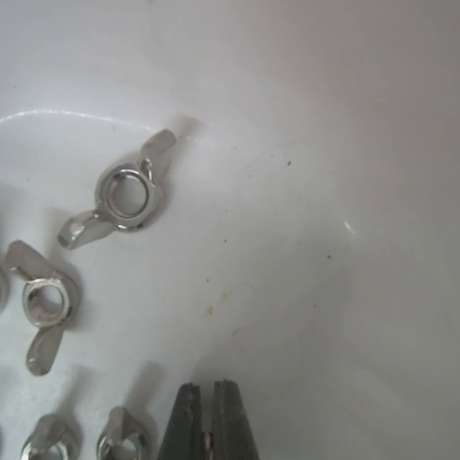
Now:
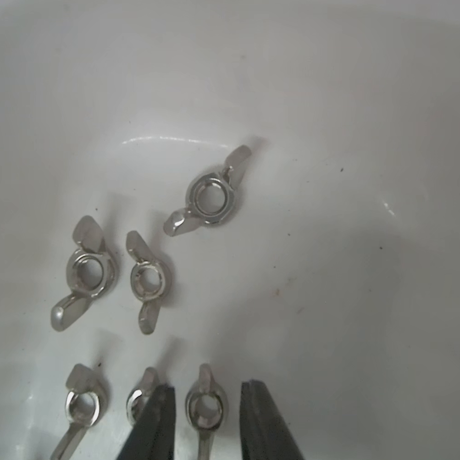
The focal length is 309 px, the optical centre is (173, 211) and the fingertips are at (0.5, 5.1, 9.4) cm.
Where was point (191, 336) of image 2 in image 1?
[105, 365]
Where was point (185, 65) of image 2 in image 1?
[86, 12]
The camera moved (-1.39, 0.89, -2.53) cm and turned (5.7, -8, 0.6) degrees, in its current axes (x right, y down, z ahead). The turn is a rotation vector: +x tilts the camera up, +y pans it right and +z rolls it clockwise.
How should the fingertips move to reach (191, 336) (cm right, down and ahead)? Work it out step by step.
Match in image 1: (105, 365)
Lens distortion: small
Without the rotation = (105, 365) rotated by (-5.7, 8, -0.6) degrees = (148, 402)
Shift in y = 402 - 336 = 66 px
Pixels from centre = 402 - 211 = 191 px
Depth = (focal length * move down - pixels from centre * move ahead) / shift = (309 * 0.89 - 191 * (-2.53)) / 66 = (275.01 - (-483.23)) / 66 = 758.24 / 66 = 11.5 cm
Right of the camera: about 0.7 cm
Down from the camera: about 4.3 cm
From the fingertips = (right, down, depth) - fingertips = (0.7, 4.3, 11.5) - (0.5, 5.1, 9.4) = (0.2, -0.8, 2.1) cm
Is that point where the fingertips would close? no
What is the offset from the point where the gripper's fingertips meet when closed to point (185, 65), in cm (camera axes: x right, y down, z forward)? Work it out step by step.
Match in image 1: (86, 12)
Lens distortion: small
Without the rotation = (86, 12) rotated by (-5.7, 8, -0.6) degrees = (133, 58)
Shift in x = 133 - 185 = -52 px
Pixels from centre = 133 - 173 = -40 px
Depth = (focal length * move right - pixels from centre * move ahead) / shift = (309 * (-1.39) - (-40) * (-2.53)) / (-52) = (-429.51 - 101.2) / (-52) = -530.71 / (-52) = 10.2 cm
Right of the camera: about 0.4 cm
Down from the camera: about -4.5 cm
From the fingertips = (right, down, depth) - fingertips = (0.4, -4.5, 10.2) - (0.5, 5.1, 9.4) = (-0.1, -9.6, 0.8) cm
Is that point where the fingertips would close? no
